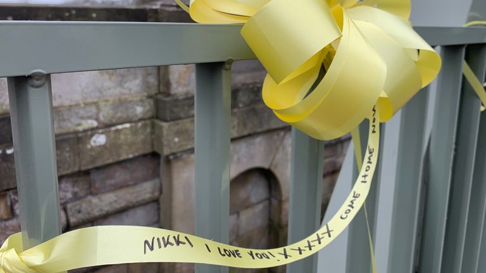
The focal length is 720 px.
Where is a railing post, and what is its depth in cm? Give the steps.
Location: (35, 158)
Endpoints: (30, 76), (40, 242)
Span in the image = sqrt((40 - 30)**2 + (242 - 76)**2) = 166 px
Actual span ~ 19.0 cm
Distance from the camera = focal length * actual span / span in the image = 720 * 19.0 / 166 = 82.4 cm
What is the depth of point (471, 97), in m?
1.146
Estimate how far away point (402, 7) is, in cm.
96.9
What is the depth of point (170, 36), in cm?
83.5
